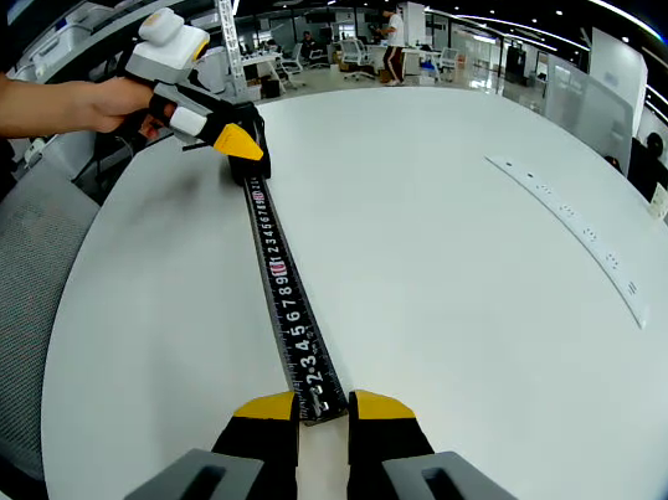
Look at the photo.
> In this picture, how far from the camera is pixel <527, 217> (cm)?
Looks like 22.1 cm.
> In this picture, how far from the camera is pixel <419, 349> (cm)?
About 14.3 cm from the camera.
> Check whether pixel <268, 75> lies at a greater depth than pixel <250, 210>. Answer yes or no.
yes
> How much distance separates the camera from pixel <164, 450> (cm)?
I'd say 9.7 cm.
> Which of pixel <512, 127> or pixel <186, 371> is the shorter distance from the camera?
That would be pixel <186, 371>.
> How far is pixel <419, 349> to pixel <268, 75> (cm)?
Best guess: 453.0 cm.
> Judging from the image, how far is pixel <527, 217> from pixel <512, 127> (cm)?
Just about 35.7 cm.
> Using depth, how far is pixel <164, 450> from pixel <186, 371> (cm)?
That's roughly 5.8 cm.
